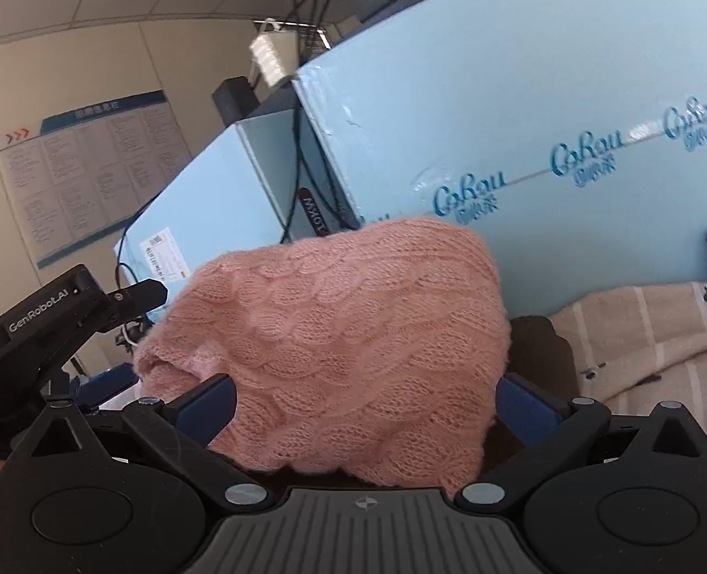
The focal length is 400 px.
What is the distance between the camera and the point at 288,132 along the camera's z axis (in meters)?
0.324

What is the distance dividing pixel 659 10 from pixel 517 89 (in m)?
0.119

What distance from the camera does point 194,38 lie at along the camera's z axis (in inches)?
90.67

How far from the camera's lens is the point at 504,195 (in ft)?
0.796

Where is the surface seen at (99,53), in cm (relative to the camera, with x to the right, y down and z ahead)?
(-152.5, -138.1, 176.3)

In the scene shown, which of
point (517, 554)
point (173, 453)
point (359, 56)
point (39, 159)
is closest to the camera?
point (517, 554)

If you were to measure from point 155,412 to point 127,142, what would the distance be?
7.762 feet

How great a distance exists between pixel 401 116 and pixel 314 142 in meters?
0.102

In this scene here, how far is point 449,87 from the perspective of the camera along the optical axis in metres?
0.230

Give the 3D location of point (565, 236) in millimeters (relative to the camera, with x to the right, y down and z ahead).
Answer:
(137, -32, 235)

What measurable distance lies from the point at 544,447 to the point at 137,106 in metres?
2.561

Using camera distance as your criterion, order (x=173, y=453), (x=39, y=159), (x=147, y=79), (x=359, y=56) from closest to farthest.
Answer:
1. (x=173, y=453)
2. (x=359, y=56)
3. (x=39, y=159)
4. (x=147, y=79)

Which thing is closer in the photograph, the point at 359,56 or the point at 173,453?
the point at 173,453

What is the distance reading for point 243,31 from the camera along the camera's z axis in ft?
8.741

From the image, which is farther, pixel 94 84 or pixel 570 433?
pixel 94 84

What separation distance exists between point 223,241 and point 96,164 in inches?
75.21

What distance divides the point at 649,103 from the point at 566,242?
110 mm

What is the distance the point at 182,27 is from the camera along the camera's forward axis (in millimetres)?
2229

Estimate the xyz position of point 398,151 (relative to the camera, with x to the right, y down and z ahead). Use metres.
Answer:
(0.030, -0.091, 0.261)

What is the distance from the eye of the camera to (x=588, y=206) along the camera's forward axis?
0.222 meters

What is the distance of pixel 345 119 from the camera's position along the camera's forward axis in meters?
0.266

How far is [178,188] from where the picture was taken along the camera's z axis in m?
0.452

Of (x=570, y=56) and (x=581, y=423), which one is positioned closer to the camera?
(x=581, y=423)
